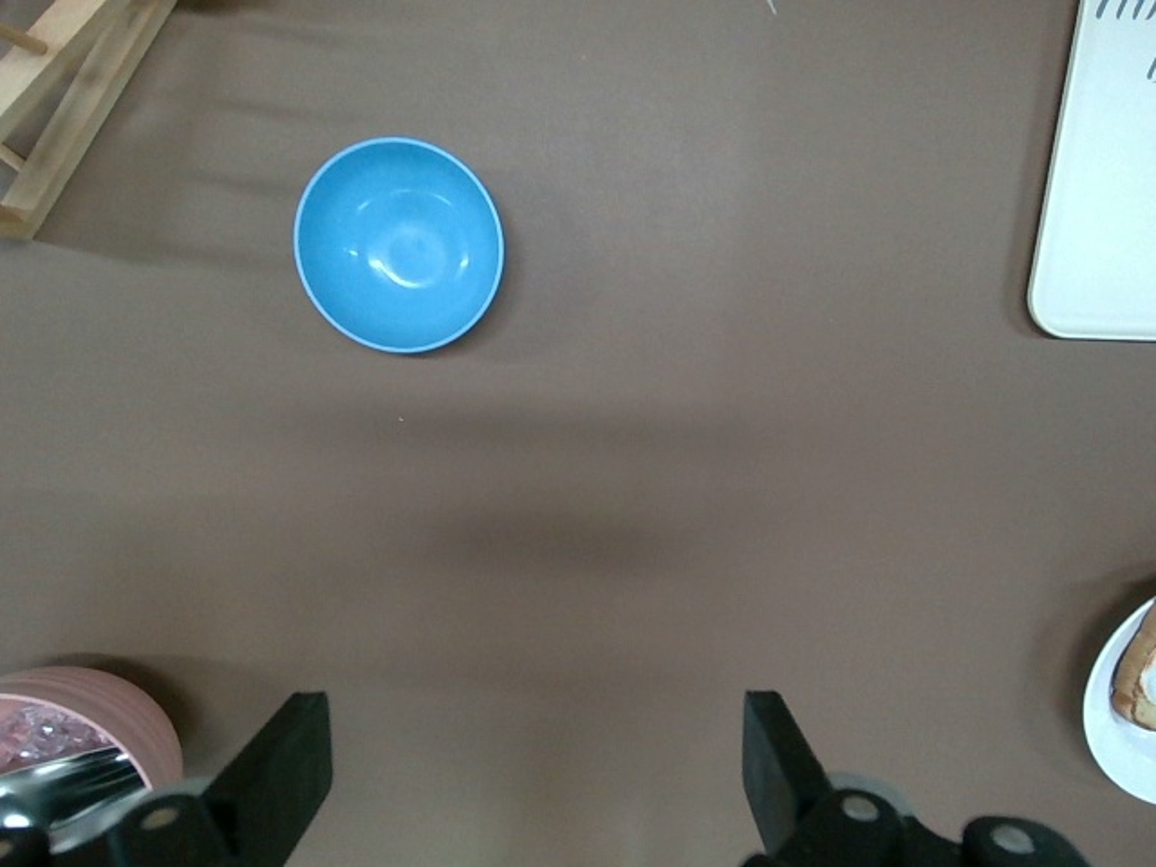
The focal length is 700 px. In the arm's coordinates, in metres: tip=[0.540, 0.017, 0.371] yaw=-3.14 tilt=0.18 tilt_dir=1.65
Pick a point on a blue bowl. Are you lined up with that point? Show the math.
Blue bowl: at (400, 244)
Going straight down, the gripper lands at: (562, 394)
Error right in the image ≈ -0.111 m
Error up in the image ≈ 0.111 m
Image right, in the arm's axes = (cos(yaw), sin(yaw)) = (cos(-3.14), sin(-3.14)) = (-1.000, -0.002)
Image up, in the arm's axes = (-sin(yaw), cos(yaw)) = (0.002, -1.000)
Move = error right * image right + error up * image up = -0.111 * (-1.000, -0.002) + 0.111 * (0.002, -1.000) = (0.111, -0.111) m
Target = tip + move = (0.540, 0.017) + (0.111, -0.111) = (0.651, -0.094) m
Distance to move = sqrt(0.111^2 + (-0.111)^2) = 0.157 m
Lined up (within 0.02 m)? 0.157 >= 0.02, so no
